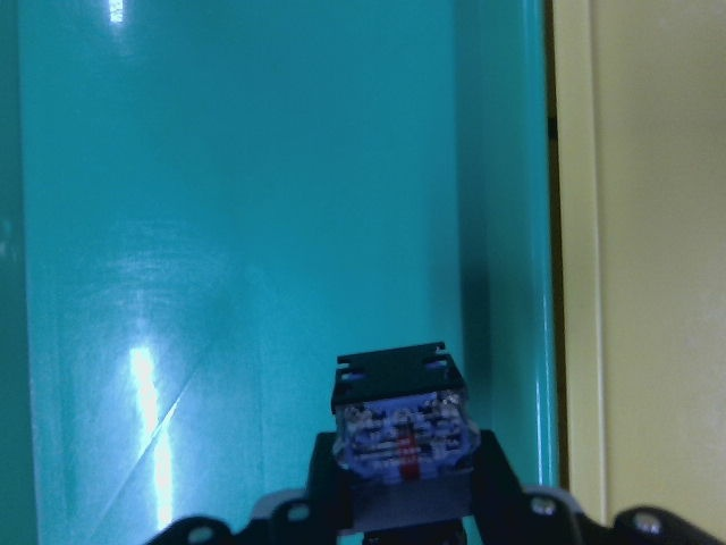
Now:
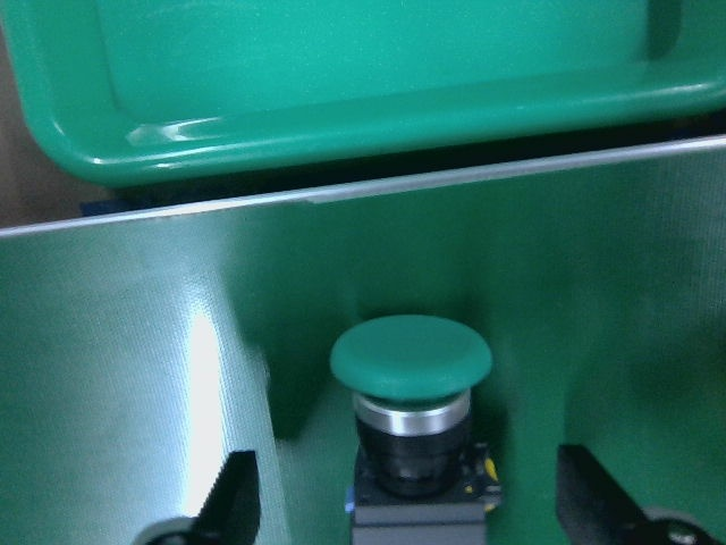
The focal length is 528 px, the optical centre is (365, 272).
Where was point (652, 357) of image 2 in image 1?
out of view
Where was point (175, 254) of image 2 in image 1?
out of view
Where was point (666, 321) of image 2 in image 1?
out of view
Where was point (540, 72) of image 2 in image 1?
out of view
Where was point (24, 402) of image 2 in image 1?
out of view
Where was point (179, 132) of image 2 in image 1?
out of view
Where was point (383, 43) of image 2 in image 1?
out of view
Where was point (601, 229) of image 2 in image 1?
out of view
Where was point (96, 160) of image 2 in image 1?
out of view
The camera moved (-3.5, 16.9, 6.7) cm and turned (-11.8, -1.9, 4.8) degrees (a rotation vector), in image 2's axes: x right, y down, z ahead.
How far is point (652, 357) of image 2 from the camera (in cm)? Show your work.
Match in image 1: out of view, so can't triangulate
Depth ≈ 14.9 cm
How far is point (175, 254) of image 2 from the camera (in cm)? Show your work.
Match in image 1: out of view, so can't triangulate
Depth ≈ 14.6 cm
